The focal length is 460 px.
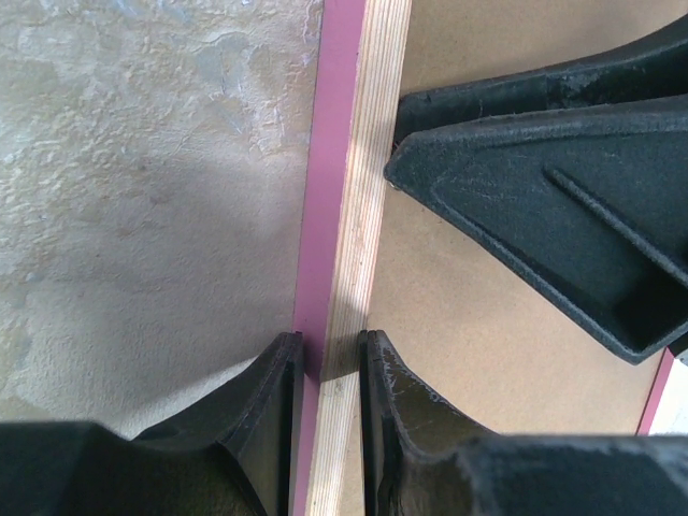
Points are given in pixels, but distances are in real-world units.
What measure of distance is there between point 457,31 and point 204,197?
0.323 feet

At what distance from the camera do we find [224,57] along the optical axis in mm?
118

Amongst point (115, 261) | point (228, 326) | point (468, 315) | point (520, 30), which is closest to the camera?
point (115, 261)

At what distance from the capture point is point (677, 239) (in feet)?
0.348

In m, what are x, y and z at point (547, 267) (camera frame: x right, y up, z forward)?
(0.052, -0.002, 0.117)

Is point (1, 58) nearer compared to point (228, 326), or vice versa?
point (1, 58)

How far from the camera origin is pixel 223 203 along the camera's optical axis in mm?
129

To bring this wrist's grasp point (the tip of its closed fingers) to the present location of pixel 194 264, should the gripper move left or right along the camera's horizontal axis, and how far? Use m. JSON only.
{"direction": "left", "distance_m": 0.039}

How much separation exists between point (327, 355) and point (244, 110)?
2.98 inches

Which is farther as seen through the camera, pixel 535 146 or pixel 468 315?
pixel 468 315

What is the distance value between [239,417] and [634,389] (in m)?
0.351

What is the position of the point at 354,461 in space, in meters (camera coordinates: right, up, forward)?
(0.004, -0.082, 0.185)

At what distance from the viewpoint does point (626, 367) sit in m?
0.310

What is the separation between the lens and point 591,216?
0.107 meters

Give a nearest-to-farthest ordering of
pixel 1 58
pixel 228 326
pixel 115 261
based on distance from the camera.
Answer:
1. pixel 1 58
2. pixel 115 261
3. pixel 228 326

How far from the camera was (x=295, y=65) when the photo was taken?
0.424 feet

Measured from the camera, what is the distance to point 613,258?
0.367 ft

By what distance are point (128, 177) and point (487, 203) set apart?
88 mm

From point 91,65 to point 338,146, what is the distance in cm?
6.1

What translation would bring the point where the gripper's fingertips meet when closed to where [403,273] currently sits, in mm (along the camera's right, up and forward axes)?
(25, 21, 22)

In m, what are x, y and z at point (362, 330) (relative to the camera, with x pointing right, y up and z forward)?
(0.006, -0.023, 0.148)

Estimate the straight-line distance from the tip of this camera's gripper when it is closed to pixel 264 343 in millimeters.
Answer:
23

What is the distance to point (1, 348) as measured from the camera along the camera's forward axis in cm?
11.0

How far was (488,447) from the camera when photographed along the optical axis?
0.105 ft

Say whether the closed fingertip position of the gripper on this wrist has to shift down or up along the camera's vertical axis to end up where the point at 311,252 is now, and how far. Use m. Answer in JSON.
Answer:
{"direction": "up", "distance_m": 0.028}

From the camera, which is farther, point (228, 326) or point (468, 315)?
point (468, 315)

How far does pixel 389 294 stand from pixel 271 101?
7.8cm
